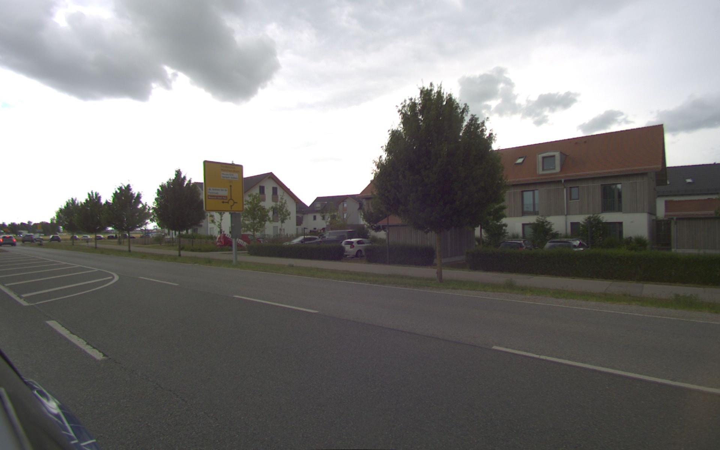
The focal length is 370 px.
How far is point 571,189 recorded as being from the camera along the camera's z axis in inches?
1208

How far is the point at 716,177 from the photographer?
47.8m

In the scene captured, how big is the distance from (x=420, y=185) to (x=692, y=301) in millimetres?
7962

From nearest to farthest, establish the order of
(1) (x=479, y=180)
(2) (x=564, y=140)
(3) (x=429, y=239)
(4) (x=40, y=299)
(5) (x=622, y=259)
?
1. (4) (x=40, y=299)
2. (1) (x=479, y=180)
3. (5) (x=622, y=259)
4. (3) (x=429, y=239)
5. (2) (x=564, y=140)

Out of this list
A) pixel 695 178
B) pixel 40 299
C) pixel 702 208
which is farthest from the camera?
pixel 695 178

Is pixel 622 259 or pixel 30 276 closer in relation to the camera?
pixel 30 276

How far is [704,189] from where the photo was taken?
4672 centimetres

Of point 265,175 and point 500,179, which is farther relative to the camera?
point 265,175

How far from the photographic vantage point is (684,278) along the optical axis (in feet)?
46.3

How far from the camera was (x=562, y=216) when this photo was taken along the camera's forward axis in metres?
31.0

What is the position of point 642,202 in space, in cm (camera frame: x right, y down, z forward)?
(2111, -152, 2740)

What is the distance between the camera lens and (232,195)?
2213 centimetres

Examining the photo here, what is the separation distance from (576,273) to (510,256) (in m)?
2.82

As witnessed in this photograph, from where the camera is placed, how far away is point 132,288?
10.2 metres

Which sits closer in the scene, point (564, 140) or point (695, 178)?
point (564, 140)

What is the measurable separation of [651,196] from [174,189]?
3776 cm

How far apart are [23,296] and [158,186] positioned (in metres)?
22.6

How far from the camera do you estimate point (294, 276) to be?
14016 millimetres

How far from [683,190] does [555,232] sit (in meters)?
31.7

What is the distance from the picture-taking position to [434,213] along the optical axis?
1410cm

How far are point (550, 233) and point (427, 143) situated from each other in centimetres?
2158

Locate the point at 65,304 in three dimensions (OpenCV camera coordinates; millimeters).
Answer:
(-6003, 1636, 7781)

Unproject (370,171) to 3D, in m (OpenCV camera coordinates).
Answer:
(0.63, -1.99, 14.60)
